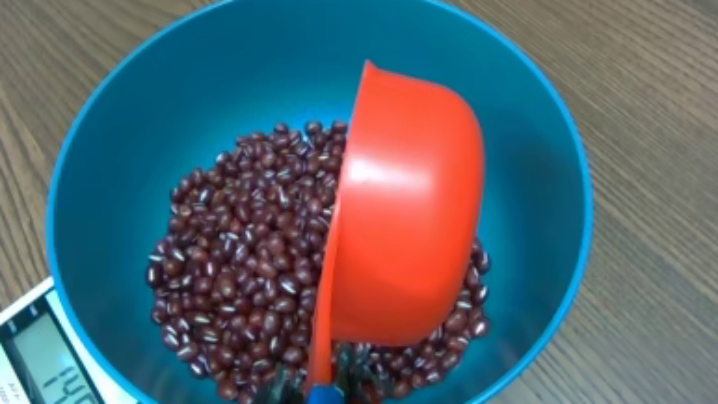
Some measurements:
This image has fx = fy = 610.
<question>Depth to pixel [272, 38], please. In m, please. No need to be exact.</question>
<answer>0.24</answer>
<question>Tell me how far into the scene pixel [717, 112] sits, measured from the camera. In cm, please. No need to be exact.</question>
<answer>33</answer>
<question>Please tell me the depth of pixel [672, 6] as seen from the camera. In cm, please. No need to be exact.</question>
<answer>38</answer>
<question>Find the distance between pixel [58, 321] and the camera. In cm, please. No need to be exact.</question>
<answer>25</answer>
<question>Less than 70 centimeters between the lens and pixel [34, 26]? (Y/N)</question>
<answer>Y</answer>
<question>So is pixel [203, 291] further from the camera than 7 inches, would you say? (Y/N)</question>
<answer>Y</answer>
